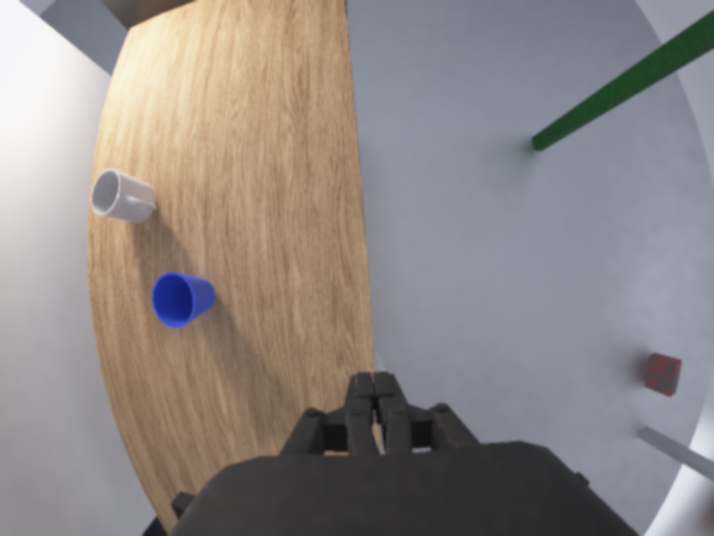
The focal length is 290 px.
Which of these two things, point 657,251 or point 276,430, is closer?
point 276,430

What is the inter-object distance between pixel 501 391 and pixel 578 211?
1128mm

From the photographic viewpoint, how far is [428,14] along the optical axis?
133.7cm

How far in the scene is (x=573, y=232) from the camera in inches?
53.43

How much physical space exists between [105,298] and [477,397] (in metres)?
1.584

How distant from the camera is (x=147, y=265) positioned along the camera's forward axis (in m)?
0.420

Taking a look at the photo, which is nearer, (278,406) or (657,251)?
(278,406)

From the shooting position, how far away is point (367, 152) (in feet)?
4.366

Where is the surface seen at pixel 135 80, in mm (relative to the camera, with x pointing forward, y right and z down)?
(417, -486, -413)

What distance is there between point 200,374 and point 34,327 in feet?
1.617

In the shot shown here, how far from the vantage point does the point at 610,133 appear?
53.82 inches

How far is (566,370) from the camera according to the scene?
4.459ft

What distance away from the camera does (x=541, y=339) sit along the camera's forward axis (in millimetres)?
1354

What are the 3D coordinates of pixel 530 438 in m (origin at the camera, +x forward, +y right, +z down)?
(1.356, 1.064, 1.047)

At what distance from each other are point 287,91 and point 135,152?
31.8 cm

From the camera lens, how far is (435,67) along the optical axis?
1338mm

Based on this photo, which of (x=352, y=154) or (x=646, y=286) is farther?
(x=646, y=286)
